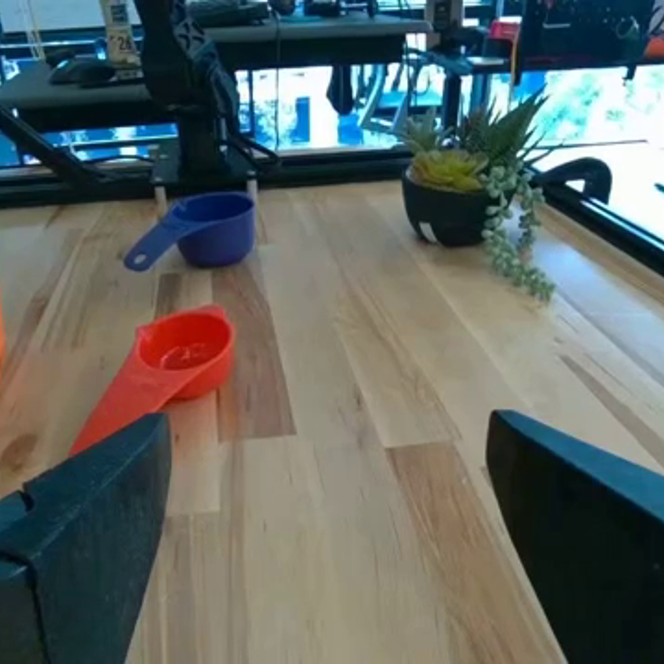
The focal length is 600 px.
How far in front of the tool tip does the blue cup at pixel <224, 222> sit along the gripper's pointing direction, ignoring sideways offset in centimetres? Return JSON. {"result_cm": 40.6}
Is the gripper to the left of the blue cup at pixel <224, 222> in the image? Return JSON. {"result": false}
